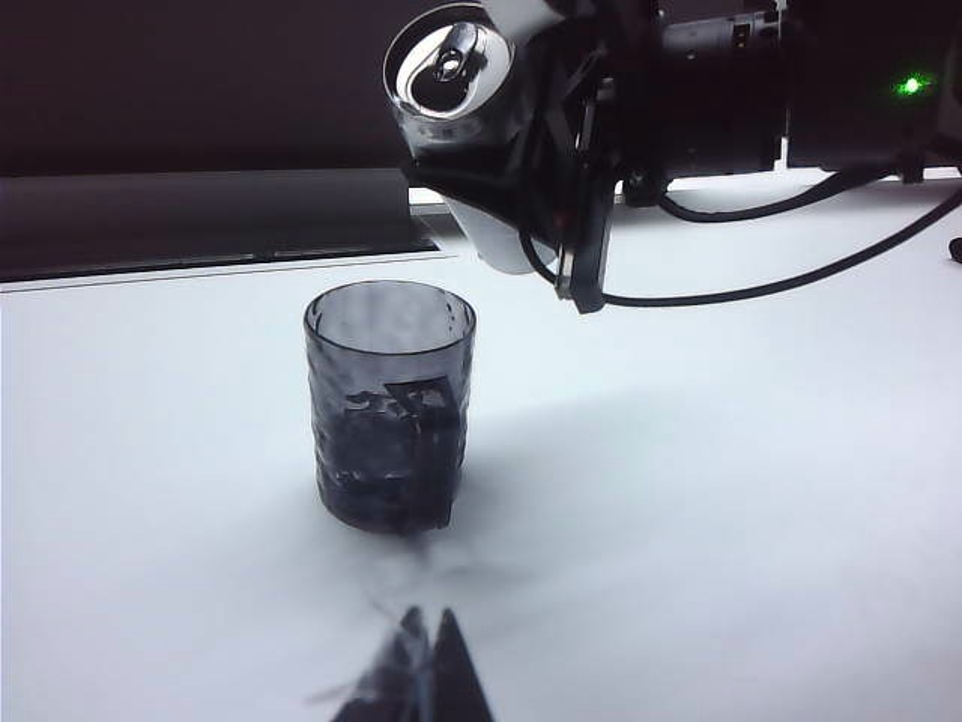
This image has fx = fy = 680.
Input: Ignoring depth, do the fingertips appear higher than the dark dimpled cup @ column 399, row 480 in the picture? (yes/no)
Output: no
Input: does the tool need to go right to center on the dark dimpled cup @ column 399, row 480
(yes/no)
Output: no
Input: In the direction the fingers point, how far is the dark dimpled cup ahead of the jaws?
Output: 0.177 meters
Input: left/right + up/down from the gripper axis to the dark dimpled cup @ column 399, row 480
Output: left 0.035 meters and down 0.116 meters
